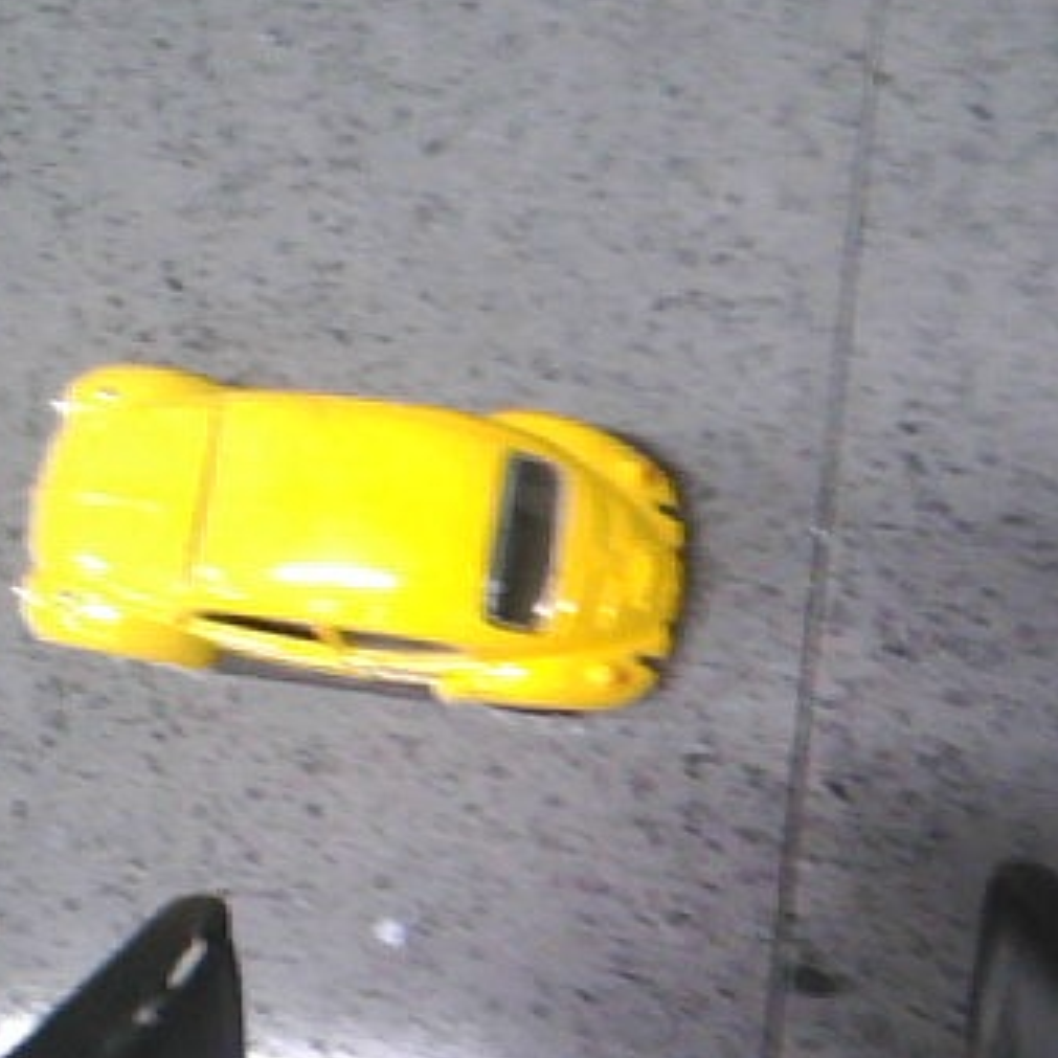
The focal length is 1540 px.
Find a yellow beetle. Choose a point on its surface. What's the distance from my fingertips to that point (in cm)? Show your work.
Where the fingertips would meet: pixel (639, 1000), depth ≈ 11.7 cm
Yellow beetle: pixel (466, 557), depth ≈ 22.5 cm
Ahead = object depth − fingertip depth = 22.5 − 11.7 = 10.8 cm
Right of the fingertips ≈ -2.2 cm
Down from the fingertips ≈ -3.5 cm
Total distance = √(ahead² + right² + down²) = √(10.8² + (-2.2)² + (-3.5)²) = 11.6 cm
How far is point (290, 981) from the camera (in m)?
0.25
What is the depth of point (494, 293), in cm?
27.1
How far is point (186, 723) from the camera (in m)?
0.26
